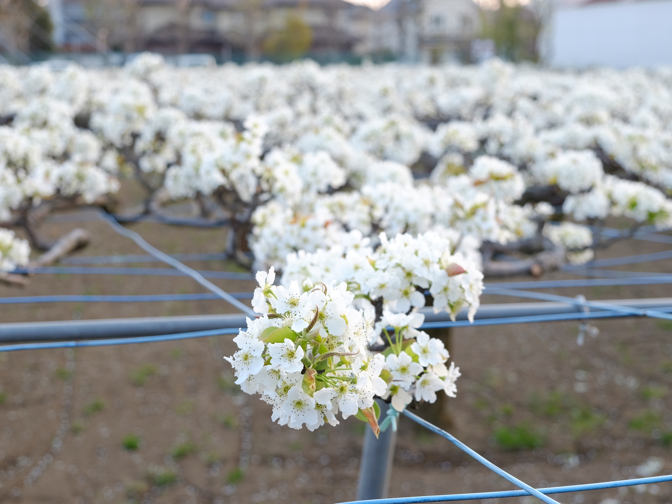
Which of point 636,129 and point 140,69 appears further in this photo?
point 140,69

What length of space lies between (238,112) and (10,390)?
2.88 meters

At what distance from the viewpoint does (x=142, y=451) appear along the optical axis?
3.93 metres

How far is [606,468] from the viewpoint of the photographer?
12.9 ft

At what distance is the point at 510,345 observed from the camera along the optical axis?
5470mm

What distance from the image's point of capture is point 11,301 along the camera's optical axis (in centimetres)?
212

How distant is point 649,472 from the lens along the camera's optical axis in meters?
3.85

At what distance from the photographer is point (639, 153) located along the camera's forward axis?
3988 mm

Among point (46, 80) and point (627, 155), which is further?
point (46, 80)

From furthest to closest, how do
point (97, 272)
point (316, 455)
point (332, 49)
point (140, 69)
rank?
point (332, 49)
point (140, 69)
point (316, 455)
point (97, 272)

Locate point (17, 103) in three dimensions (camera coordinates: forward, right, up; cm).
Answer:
(465, -231, 108)

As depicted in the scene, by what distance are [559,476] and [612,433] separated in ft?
2.18

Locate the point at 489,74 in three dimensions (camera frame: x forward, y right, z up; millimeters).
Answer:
(6102, 1434, 1658)

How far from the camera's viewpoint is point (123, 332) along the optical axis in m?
1.50

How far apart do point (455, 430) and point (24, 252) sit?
285 cm

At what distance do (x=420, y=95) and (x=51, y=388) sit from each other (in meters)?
4.40

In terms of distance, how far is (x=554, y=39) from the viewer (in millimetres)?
25096

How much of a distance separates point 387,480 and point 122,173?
411cm

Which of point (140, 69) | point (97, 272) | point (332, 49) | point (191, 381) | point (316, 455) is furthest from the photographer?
point (332, 49)

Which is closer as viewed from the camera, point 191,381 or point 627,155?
point 627,155

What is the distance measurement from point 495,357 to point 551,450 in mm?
1262

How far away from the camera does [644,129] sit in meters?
4.96

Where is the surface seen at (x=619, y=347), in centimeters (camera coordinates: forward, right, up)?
(546, 236, -79)
